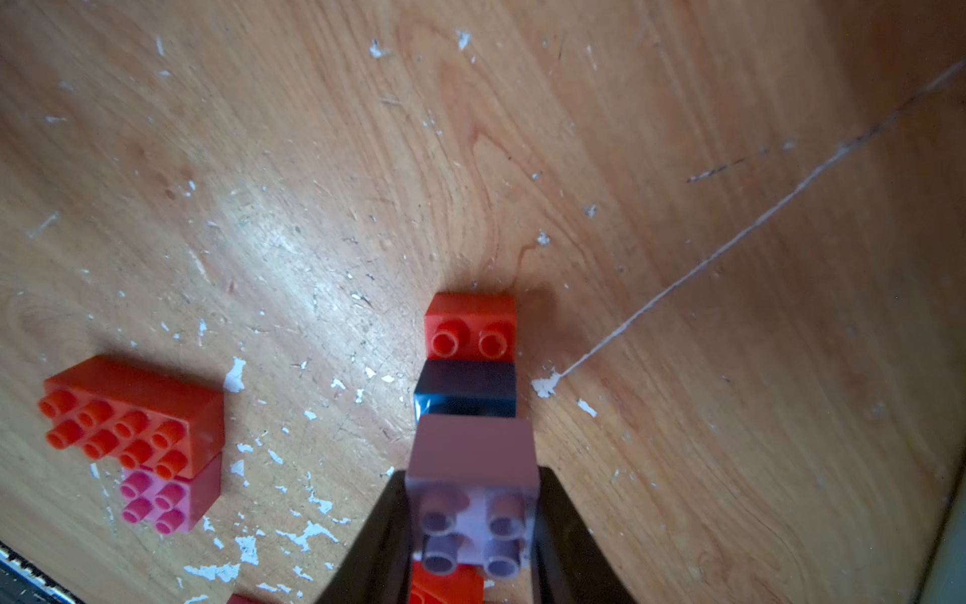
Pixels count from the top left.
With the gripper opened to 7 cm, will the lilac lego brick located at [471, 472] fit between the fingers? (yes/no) yes
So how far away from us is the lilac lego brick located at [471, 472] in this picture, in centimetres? ~8.1 cm
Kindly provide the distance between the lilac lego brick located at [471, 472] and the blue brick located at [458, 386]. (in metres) ~0.030 m
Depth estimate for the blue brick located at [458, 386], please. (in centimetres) ~10.7 cm
